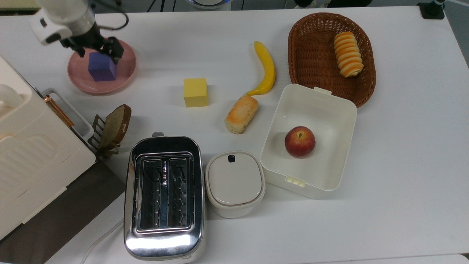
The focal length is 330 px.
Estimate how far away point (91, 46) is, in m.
0.782
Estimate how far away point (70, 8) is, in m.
0.632
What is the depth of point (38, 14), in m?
0.671
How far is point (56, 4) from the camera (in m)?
0.603
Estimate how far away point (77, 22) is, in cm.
66.7
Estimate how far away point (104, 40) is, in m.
0.779
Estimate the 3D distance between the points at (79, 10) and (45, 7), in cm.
6.0
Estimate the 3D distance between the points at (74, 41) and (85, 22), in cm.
7.4
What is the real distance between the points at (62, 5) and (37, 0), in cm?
4.1
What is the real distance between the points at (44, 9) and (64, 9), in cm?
4.2
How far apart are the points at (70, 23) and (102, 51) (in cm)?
14.5
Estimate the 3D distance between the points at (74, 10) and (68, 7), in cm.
1.7
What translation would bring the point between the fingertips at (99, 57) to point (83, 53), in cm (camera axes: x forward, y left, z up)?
-0.4, 4.2, 0.9
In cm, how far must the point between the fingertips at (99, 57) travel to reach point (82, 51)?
4.4
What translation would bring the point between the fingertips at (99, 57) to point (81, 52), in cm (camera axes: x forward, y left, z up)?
-1.7, 4.2, 1.0
